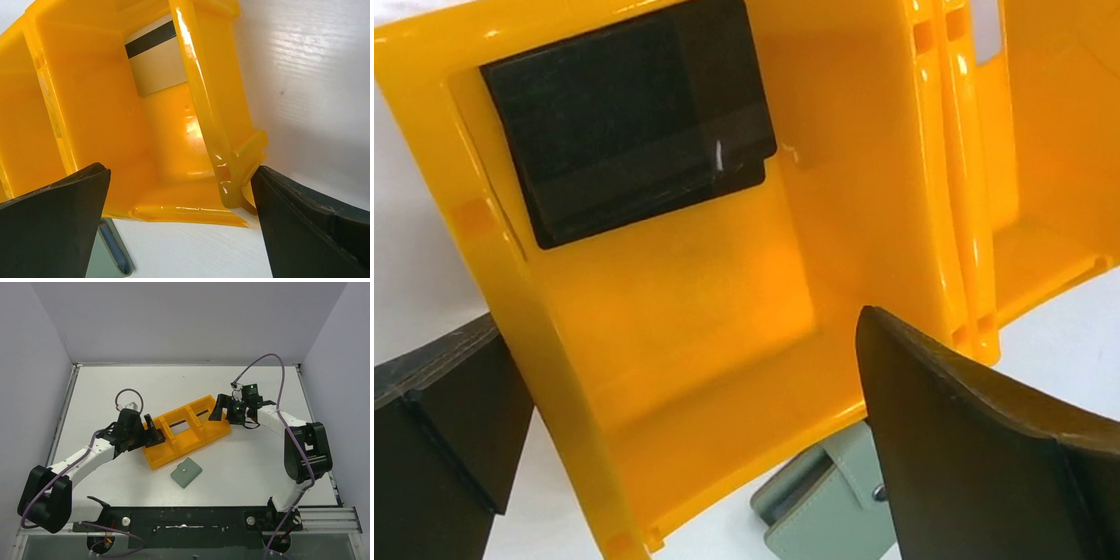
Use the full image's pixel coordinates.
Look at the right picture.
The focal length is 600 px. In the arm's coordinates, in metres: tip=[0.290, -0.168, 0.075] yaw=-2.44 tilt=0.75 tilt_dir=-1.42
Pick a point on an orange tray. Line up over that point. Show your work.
Orange tray: at (933, 159)
Where the gripper would land: (630, 256)
Error right in the image ≈ 0.063 m
Error up in the image ≈ 0.036 m
Image right, in the arm's axes = (cos(yaw), sin(yaw)) = (cos(-2.44), sin(-2.44)) = (-0.764, -0.645)
Image up, in the arm's axes = (-sin(yaw), cos(yaw)) = (0.645, -0.764)
Move = error right × image right + error up × image up = 0.063 × (-0.764, -0.645) + 0.036 × (0.645, -0.764) = (-0.025, -0.068) m
New position = tip + move = (0.290, -0.168) + (-0.025, -0.068) = (0.265, -0.236) m
Distance to move = √((-0.025)² + (-0.068)²) = 0.072 m
Lined up before moving (within 0.02 m)? 0.072 ≥ 0.02, so no
